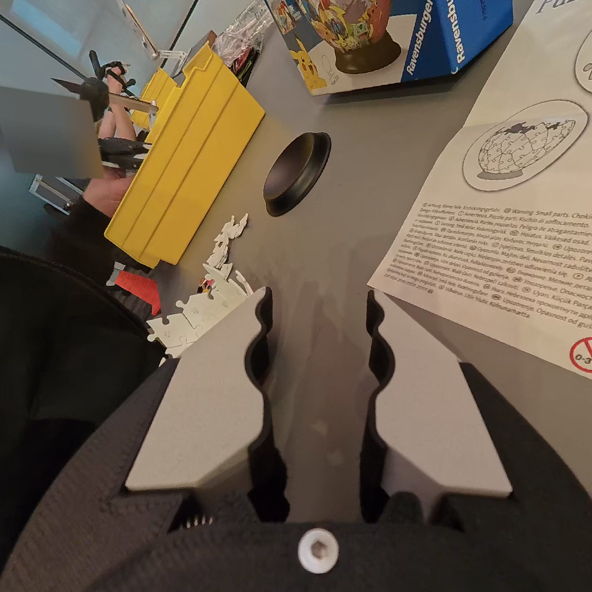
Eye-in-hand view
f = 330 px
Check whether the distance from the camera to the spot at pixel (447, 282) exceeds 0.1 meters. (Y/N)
Y
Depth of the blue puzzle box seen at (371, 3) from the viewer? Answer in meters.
Somewhere near 0.213 meters.
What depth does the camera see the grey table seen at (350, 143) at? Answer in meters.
The depth is 0.283 meters.
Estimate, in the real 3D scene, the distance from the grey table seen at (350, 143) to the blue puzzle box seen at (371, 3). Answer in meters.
Around 0.086 meters.
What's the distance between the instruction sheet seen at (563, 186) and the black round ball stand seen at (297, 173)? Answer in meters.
Around 0.215 meters, point to point.
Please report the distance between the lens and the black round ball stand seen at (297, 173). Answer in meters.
0.307 meters.
